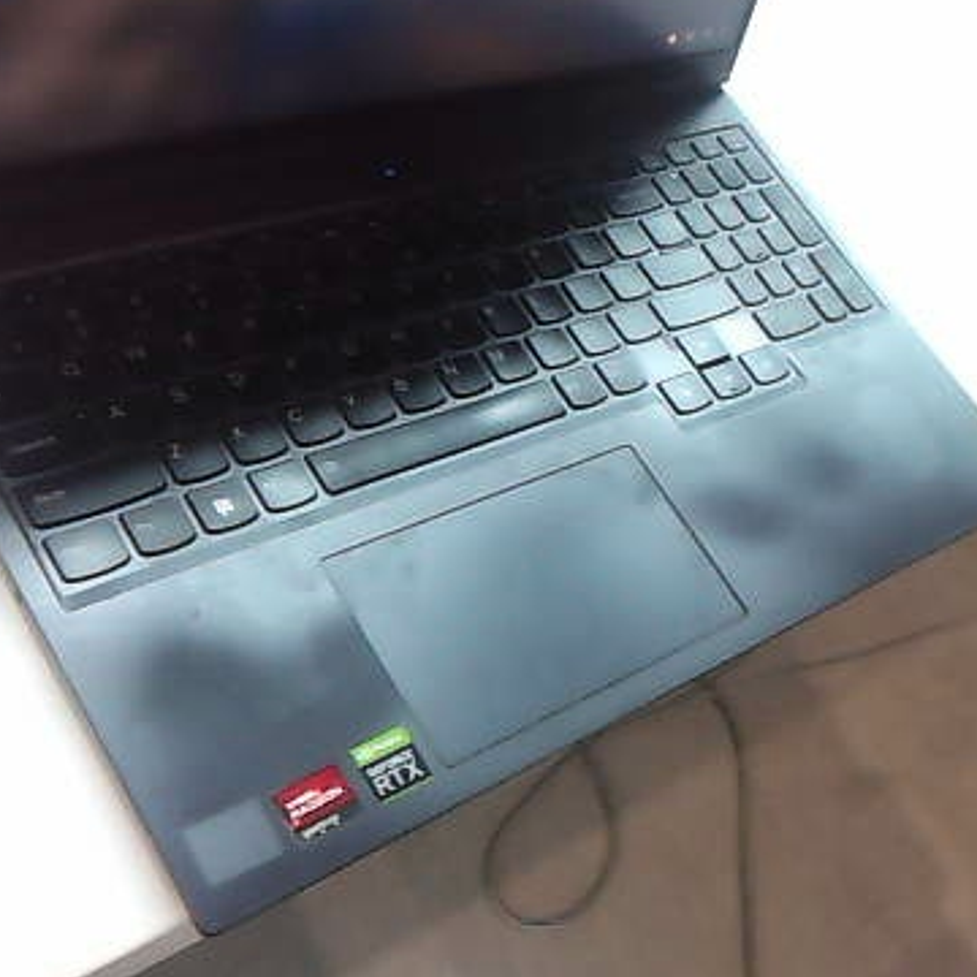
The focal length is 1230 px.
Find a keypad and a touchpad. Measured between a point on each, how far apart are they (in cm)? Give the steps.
Keypad: pixel (370, 324), depth ≈ 42.4 cm
Touchpad: pixel (530, 595), depth ≈ 39.2 cm
Gap in the image plane ≈ 11.0 cm
Depth gap = 42.4 - 39.2 = 3.2 cm
Straight-line distance = √(gap in the image plane² + depth gap²) = √(11.0² + 3.2²) = 11.5 cm
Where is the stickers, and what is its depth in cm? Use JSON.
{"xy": [308, 804], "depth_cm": 33.5}
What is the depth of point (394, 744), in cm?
35.2
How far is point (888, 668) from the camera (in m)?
1.406
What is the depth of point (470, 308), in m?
0.445
